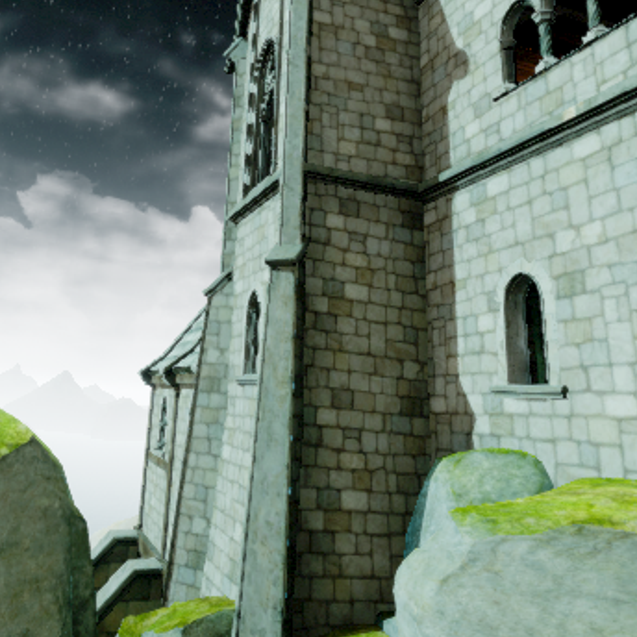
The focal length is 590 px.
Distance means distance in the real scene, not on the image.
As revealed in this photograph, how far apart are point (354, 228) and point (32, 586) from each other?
8584 mm

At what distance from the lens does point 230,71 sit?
1685 centimetres

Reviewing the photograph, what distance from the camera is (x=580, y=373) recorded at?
32.3 feet

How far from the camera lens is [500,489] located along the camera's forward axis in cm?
1028

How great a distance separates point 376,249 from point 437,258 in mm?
1272

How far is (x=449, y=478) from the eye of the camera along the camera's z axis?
10784mm

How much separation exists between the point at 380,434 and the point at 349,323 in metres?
2.19

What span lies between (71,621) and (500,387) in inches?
295

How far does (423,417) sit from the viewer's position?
505 inches

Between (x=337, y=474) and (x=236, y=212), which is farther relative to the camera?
(x=236, y=212)

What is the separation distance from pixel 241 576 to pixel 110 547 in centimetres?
1287

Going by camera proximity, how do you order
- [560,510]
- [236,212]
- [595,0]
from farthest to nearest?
1. [236,212]
2. [595,0]
3. [560,510]

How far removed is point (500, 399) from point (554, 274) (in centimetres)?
235

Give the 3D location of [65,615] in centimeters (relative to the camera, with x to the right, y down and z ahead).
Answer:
(-309, 353, 732)

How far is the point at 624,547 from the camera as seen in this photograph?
6.79 meters

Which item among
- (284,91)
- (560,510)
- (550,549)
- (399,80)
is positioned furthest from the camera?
(399,80)

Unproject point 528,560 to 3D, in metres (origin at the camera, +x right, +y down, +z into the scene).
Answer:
(2.01, 2.33, 6.85)

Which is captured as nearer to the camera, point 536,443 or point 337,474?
point 536,443

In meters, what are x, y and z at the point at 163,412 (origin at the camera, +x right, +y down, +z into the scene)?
(-5.70, 3.28, 21.55)

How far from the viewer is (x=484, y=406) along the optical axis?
1157 cm

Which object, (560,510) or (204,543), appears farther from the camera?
(204,543)

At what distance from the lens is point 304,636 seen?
35.5ft

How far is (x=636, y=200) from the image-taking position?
30.0ft
